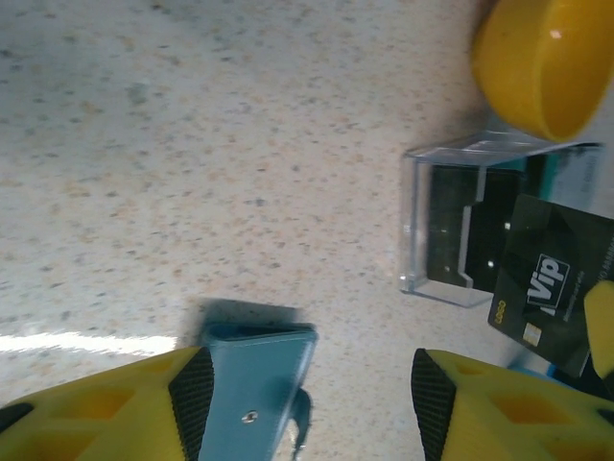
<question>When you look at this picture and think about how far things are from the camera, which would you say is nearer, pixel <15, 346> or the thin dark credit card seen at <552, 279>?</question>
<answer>pixel <15, 346></answer>
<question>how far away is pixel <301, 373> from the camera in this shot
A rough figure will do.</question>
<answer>9 in</answer>
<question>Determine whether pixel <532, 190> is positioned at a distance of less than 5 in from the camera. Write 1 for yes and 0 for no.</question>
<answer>0</answer>
